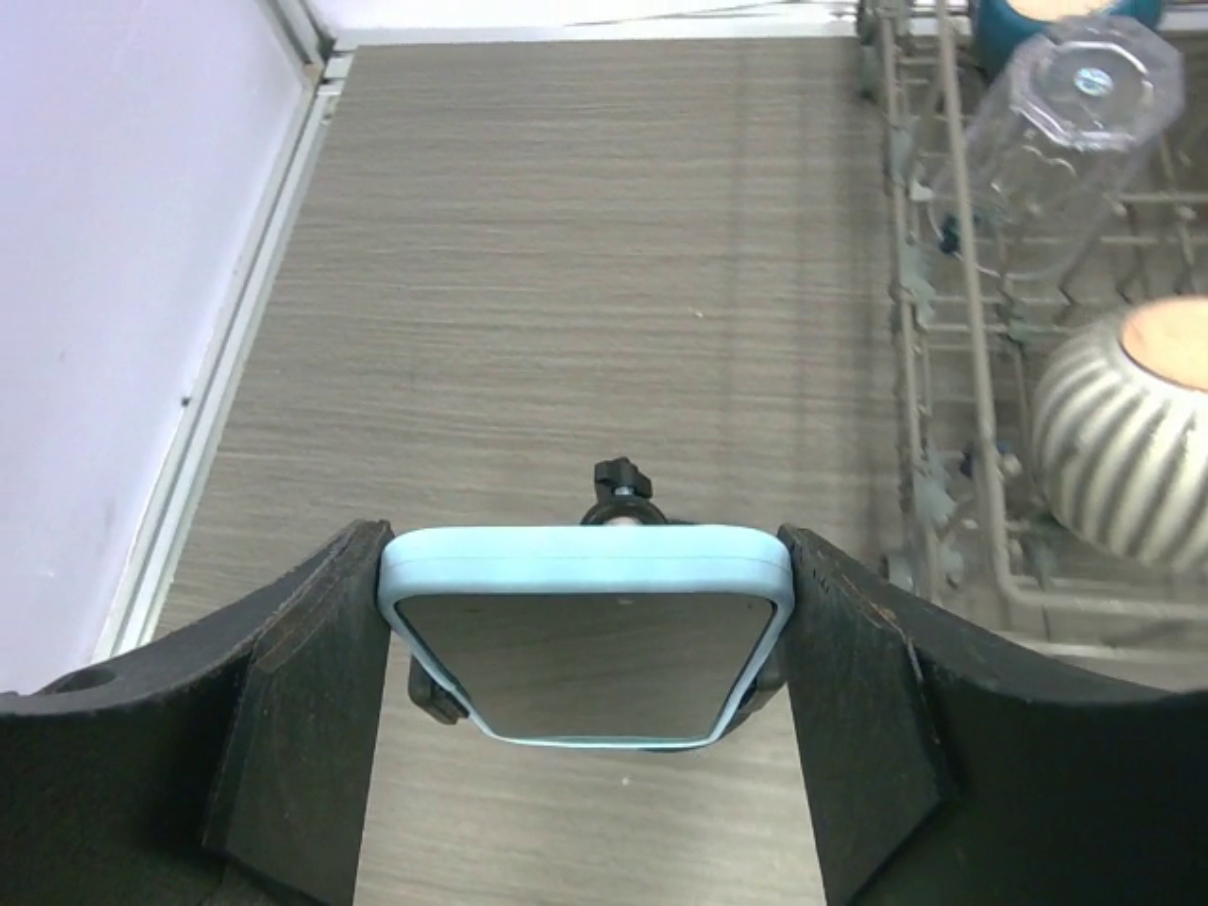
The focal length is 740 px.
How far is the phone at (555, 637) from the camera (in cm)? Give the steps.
Physical size: about 7.0 cm
Edges: (402, 637), (778, 637)
Size in the image = 778 - 402 = 376 px
Distance = focal length * physical size / size in the image = 740 * 7.0 / 376 = 13.8 cm
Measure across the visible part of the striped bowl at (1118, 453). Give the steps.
Physical size: about 9.0 cm
Edges: (1118, 316), (1118, 555)
Size in the image = 555 - 316 = 239 px
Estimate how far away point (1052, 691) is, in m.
0.070
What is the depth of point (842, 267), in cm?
43.2
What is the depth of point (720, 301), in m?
0.434
